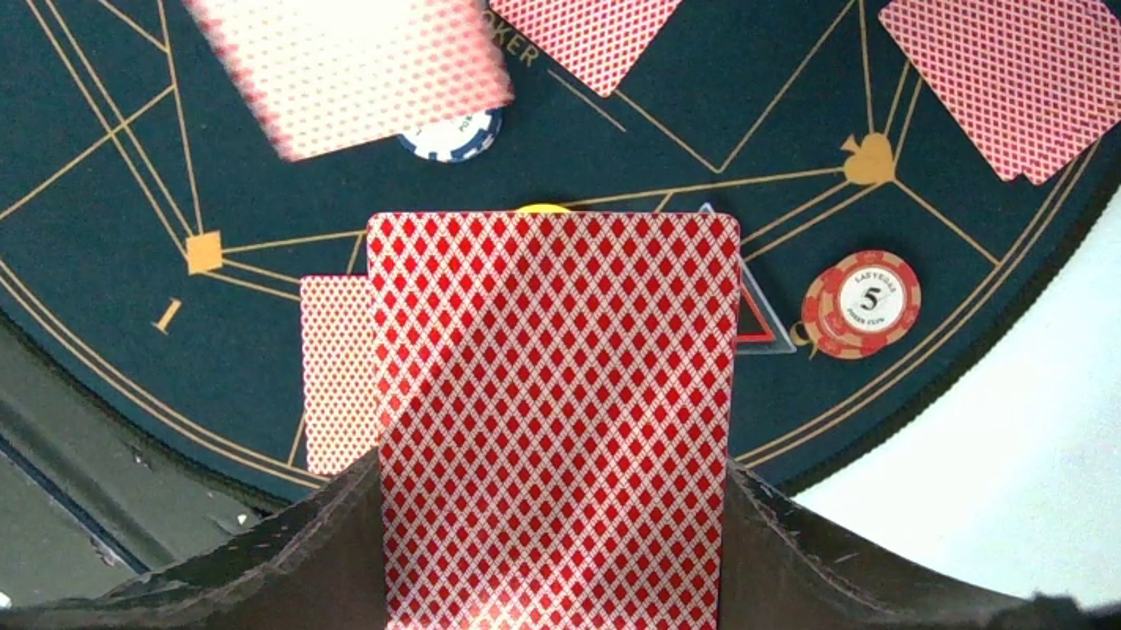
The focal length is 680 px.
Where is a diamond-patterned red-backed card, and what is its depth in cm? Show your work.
Location: (556, 315)
Endpoints: (381, 460), (726, 464)
Apparent span = sqrt((726 - 381)^2 + (464 - 460)^2) = 345 px
Physical span: about 6.2 cm
Distance = focal length * physical span / apparent span = 680 * 6.2 / 345 = 12.2 cm
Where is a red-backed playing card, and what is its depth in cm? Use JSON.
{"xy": [334, 295], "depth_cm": 29.5}
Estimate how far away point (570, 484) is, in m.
0.120
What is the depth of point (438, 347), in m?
0.118
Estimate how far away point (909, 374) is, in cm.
29.1
